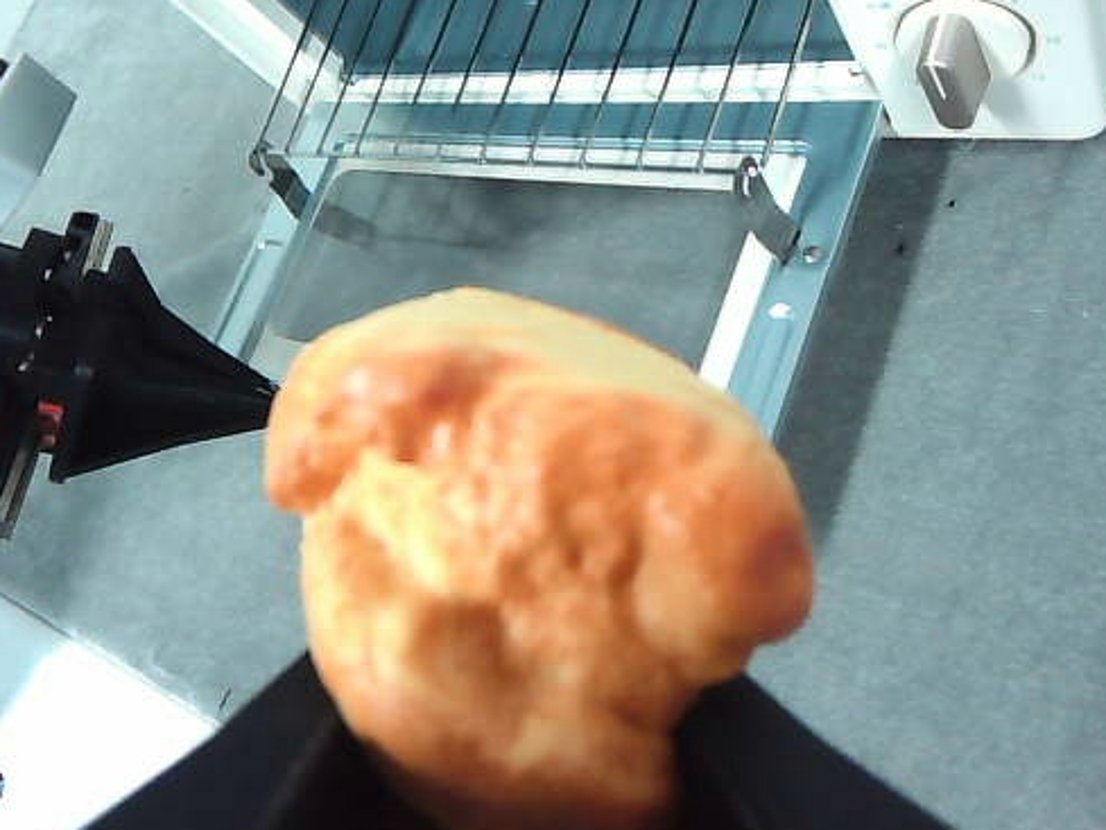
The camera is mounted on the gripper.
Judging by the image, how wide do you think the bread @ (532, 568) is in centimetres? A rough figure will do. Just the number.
4
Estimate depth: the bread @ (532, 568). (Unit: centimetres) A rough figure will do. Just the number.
8
